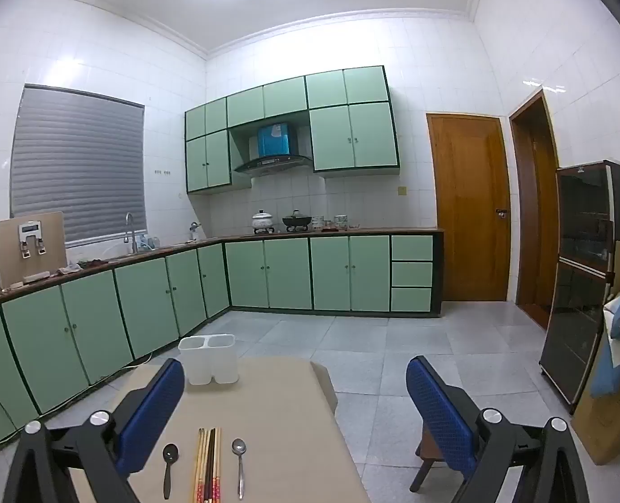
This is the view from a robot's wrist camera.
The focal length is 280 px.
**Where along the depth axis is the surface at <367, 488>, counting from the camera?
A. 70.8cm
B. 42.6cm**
A

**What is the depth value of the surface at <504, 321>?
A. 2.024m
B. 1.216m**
A

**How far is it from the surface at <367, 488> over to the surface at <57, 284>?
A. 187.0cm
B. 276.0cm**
A

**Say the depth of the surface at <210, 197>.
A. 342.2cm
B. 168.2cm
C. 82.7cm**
A

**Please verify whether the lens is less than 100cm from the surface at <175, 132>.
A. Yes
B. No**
B

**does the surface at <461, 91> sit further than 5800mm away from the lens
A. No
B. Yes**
A

